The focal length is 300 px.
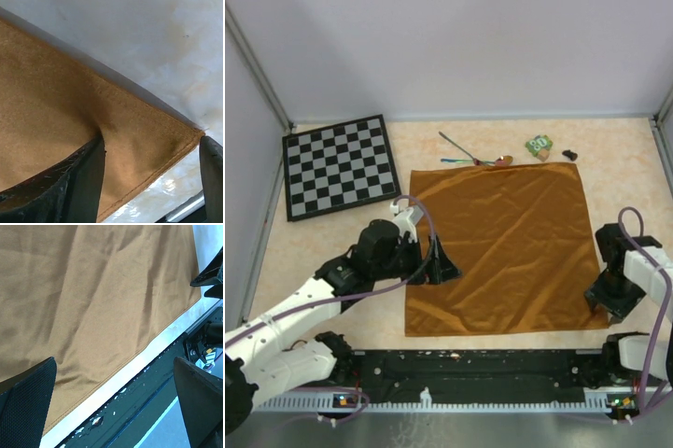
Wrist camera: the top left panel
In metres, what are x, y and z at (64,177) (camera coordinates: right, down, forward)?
(-0.014, 0.020, 0.094)

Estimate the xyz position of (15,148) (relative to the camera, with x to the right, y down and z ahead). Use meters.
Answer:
(-0.046, 0.018, 0.155)

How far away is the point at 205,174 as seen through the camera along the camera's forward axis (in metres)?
0.13

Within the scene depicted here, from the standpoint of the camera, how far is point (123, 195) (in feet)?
0.63

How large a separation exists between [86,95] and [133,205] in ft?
0.34

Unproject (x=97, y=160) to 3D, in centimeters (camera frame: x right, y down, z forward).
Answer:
(-0.5, 2.1, 12.9)

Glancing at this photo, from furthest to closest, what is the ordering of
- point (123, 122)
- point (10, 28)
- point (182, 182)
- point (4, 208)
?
1. point (182, 182)
2. point (123, 122)
3. point (10, 28)
4. point (4, 208)

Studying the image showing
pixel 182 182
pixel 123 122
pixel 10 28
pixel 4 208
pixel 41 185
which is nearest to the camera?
pixel 4 208

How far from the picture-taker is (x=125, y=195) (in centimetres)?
19.3

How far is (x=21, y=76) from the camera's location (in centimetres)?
12.5

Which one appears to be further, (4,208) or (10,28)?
(10,28)

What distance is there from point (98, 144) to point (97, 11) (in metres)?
0.06

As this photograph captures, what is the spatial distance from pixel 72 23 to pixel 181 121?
73mm

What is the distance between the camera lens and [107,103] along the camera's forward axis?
0.451 ft

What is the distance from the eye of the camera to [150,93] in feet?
0.44

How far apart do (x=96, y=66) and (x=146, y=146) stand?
5.9cm

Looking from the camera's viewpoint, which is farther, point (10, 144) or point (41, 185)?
point (10, 144)

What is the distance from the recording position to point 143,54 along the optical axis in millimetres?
120

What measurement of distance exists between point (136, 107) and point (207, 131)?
1.78 inches

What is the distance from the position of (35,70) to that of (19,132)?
0.04m

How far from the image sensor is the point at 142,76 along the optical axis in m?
0.13

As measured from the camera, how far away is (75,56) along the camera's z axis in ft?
0.39

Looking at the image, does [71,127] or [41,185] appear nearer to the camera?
[41,185]
